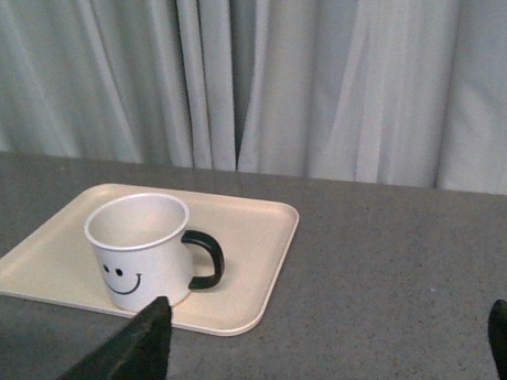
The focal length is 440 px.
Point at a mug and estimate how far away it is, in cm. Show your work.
Pixel: (138, 235)
Edges: (135, 194), (177, 302)
Apparent span = √((177 - 135)² + (302 - 194)²) = 116 px
Real span ≈ 11.8 cm
Distance from the camera = focal length × real span / apparent span = 440 × 11.8 / 116 = 44.8 cm
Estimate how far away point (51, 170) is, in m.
0.698
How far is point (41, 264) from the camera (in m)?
0.491
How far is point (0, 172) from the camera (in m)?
0.690
